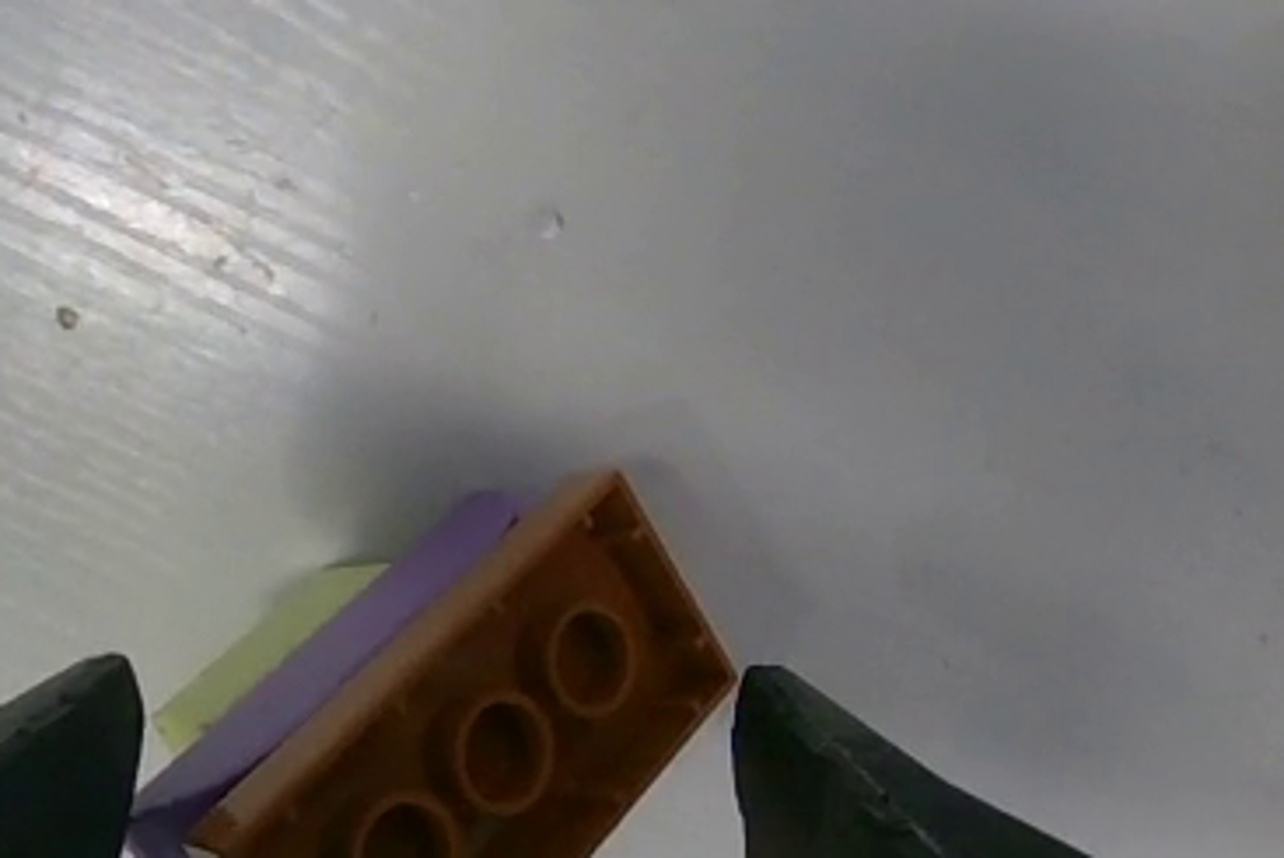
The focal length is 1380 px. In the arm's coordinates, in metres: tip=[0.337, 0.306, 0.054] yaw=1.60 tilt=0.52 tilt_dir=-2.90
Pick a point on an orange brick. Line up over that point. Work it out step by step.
Orange brick: pixel (470, 761)
Going straight down, the gripper lands at: (429, 696)
Offset right in the picture: about 0.006 m
Offset up in the picture: about 0.002 m
Picture right, in the arm's axes = (cos(yaw), sin(yaw)) = (cos(1.60), sin(1.60)) = (-0.029, 1.000)
Picture up, in the arm's axes = (-sin(yaw), cos(yaw)) = (-1.000, -0.029)
Move = offset right * picture right + offset up * picture up = 0.006 * (-0.029, 1.000) + 0.002 * (-1.000, -0.029) = (-0.002, 0.006) m
Target = tip + move = (0.337, 0.306) + (-0.002, 0.006) = (0.335, 0.312) m
Distance to move = sqrt((-0.002)^2 + 0.006^2) = 0.006 m
Lined up already (within 0.02 m)? 0.006 < 0.02, so yes
